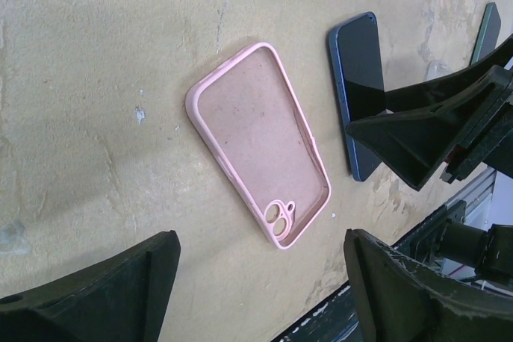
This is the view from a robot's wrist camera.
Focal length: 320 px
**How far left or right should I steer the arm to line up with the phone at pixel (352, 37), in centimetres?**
right 7.0 centimeters

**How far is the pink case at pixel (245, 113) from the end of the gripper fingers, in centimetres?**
10.2 centimeters

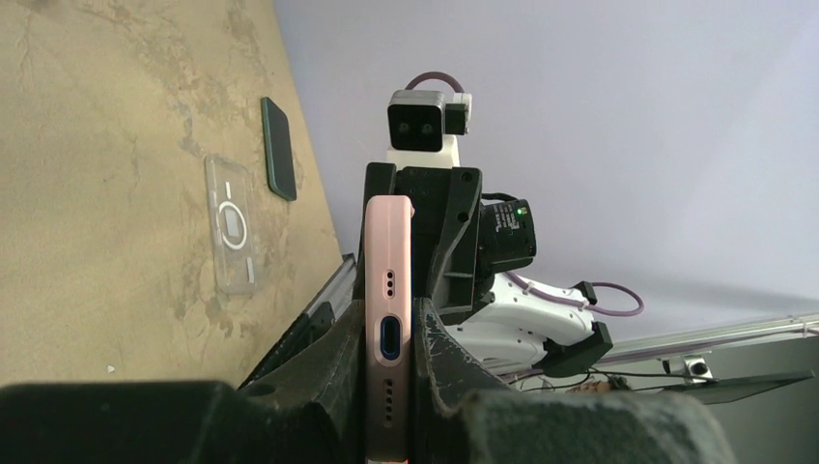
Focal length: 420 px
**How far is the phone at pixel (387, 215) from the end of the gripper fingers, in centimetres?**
4.9 centimeters

